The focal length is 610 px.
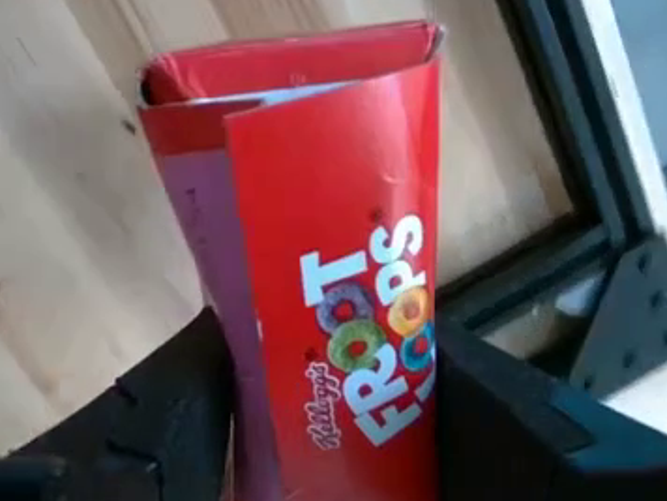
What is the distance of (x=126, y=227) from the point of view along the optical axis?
8.89 inches

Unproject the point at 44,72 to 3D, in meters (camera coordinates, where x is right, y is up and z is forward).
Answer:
(-0.102, 0.063, 0.201)

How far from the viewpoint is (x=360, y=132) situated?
0.070 metres

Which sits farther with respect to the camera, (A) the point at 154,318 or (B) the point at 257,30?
(A) the point at 154,318

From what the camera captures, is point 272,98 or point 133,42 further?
point 133,42

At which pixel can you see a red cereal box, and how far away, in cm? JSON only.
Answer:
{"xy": [311, 244], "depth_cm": 7.2}

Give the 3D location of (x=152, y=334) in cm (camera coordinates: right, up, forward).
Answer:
(-7.4, -3.4, 24.1)

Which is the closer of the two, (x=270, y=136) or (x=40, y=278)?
(x=270, y=136)

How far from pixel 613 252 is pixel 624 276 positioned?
0.012 meters

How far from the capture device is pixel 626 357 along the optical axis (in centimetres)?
27.8

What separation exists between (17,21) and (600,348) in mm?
262

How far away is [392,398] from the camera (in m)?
0.081

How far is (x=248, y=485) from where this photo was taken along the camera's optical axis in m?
0.089

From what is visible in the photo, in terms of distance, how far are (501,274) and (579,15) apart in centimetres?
10.2

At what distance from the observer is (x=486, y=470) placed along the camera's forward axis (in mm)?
75

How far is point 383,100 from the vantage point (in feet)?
0.230

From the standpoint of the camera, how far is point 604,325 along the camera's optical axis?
0.269m

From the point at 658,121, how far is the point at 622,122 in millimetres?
1186
